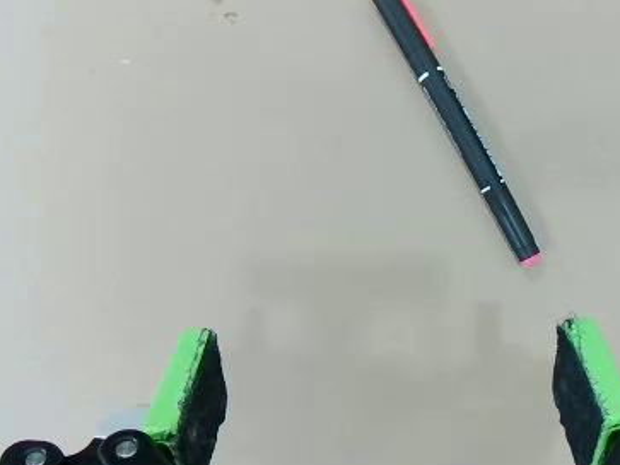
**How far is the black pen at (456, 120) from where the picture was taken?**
23.7 cm

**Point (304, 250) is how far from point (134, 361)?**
9.8 cm

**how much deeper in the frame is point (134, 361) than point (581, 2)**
4.7 cm

